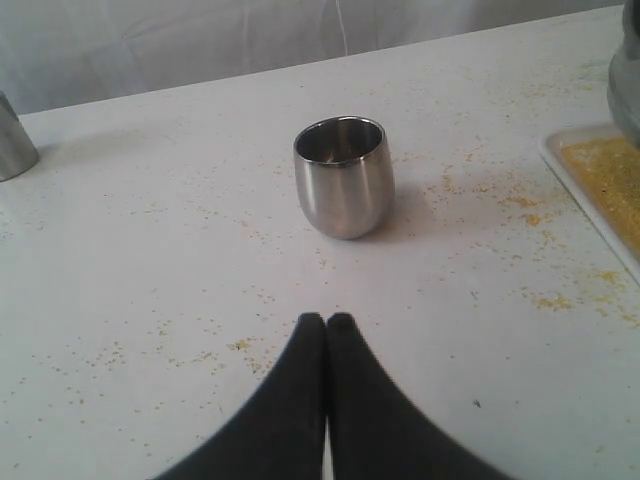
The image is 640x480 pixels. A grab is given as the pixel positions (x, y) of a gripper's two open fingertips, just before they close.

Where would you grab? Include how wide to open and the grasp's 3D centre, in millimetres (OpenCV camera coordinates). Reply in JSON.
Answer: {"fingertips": [[283, 183], [403, 165]], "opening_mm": 90, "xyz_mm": [18, -32, 366]}

